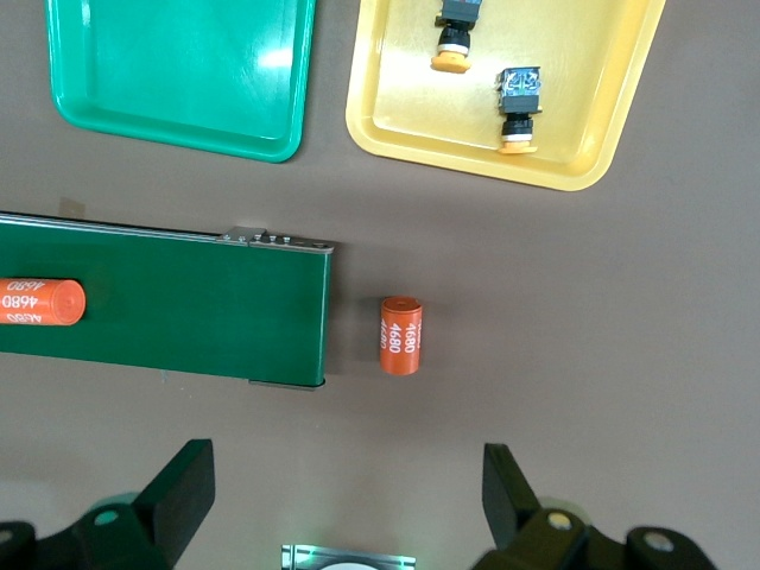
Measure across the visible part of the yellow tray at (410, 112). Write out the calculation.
True span ~ 26.9 cm
Opposite edges: (349, 95), (632, 95)
Span in pixels = 632 - 349 = 283 px
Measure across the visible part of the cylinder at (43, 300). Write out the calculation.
True span ~ 4.4 cm
Opposite edges: (43, 279), (43, 324)
Span in pixels = 324 - 279 = 45 px
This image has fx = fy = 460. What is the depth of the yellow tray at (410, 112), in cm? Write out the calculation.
Depth = focal length * true span / span in pixels = 460 * 26.9 / 283 = 43.7 cm
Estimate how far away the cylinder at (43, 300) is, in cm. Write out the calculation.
Depth = focal length * true span / span in pixels = 460 * 4.4 / 45 = 45.0 cm
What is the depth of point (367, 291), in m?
0.53
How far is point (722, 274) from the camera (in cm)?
50.6
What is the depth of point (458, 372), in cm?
56.2
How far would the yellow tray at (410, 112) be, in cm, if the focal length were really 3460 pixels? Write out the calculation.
Depth = focal length * true span / span in pixels = 3460 * 26.9 / 283 = 328.9 cm
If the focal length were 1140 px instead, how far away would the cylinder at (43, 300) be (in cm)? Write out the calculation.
Depth = focal length * true span / span in pixels = 1140 * 4.4 / 45 = 111.5 cm
